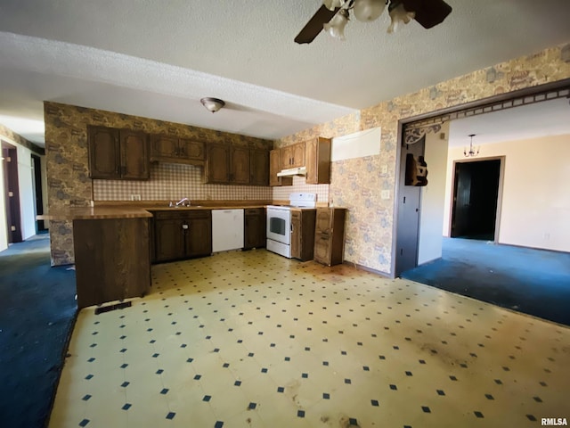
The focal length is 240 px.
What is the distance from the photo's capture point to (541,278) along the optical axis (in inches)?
139

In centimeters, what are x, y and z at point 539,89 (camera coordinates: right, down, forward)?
(233, -114, 222)

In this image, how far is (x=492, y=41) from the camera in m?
2.08

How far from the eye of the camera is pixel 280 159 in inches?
208

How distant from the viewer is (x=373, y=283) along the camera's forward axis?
332cm

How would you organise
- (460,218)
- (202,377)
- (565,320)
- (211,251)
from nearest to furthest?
1. (202,377)
2. (565,320)
3. (211,251)
4. (460,218)

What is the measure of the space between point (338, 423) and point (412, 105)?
3424mm

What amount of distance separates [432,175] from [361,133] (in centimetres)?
151

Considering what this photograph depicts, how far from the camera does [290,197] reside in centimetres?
541

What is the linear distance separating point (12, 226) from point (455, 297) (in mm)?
8747

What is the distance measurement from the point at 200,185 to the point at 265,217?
60.1 inches

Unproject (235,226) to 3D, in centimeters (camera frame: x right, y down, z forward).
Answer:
(-100, 24, 492)

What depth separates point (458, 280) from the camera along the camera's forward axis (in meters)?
3.49

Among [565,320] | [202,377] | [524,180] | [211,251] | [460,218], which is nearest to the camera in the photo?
[202,377]

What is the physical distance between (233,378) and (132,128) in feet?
14.4

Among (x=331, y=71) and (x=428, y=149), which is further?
(x=428, y=149)

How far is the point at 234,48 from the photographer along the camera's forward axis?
2.24 metres

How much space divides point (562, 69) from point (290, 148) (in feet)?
12.0

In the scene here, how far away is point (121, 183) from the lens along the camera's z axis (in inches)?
170

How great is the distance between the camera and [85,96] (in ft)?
11.3

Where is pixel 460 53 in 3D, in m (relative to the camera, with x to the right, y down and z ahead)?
(1.65, -1.50, 2.27)

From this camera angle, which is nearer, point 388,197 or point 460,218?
point 388,197

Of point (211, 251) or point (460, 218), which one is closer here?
point (211, 251)
